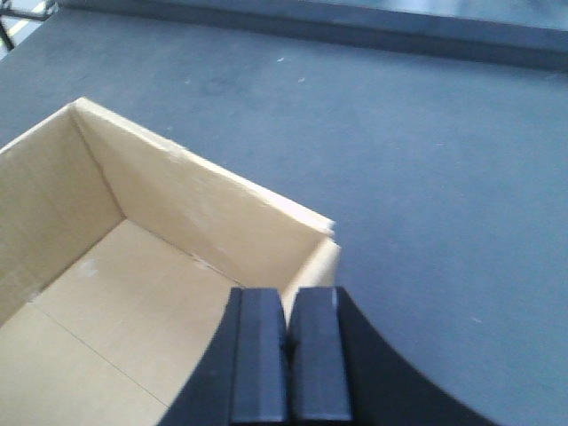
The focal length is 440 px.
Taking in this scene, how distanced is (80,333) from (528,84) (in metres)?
0.75

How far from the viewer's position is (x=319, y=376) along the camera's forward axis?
8.0 cm

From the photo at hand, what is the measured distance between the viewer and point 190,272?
504 millimetres

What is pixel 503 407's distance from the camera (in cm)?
42.6

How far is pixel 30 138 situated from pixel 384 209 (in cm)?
41.5

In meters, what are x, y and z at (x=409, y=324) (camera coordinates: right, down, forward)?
(0.138, 0.138, 0.484)

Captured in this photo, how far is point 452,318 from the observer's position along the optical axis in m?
0.49

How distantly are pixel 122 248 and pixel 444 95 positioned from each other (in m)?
0.55

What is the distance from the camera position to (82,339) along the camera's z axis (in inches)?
18.29

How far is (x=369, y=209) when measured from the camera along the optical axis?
0.59 m

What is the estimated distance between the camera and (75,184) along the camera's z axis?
0.45 meters

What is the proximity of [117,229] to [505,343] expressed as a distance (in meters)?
0.46

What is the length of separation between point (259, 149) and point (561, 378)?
1.535ft

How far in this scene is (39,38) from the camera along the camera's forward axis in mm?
845

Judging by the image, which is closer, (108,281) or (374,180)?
(108,281)

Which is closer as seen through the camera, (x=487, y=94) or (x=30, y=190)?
(x=30, y=190)

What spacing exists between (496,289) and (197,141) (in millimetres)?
463

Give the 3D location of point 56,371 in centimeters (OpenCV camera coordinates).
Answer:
(-22.7, 17.3, 44.2)

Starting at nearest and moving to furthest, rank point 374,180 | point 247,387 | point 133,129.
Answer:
point 247,387 → point 133,129 → point 374,180

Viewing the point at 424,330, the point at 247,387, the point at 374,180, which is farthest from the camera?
the point at 374,180

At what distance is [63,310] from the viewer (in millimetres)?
488

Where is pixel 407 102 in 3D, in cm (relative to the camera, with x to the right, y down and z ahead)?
(20.2, -15.7, 71.8)

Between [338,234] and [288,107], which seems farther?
[288,107]
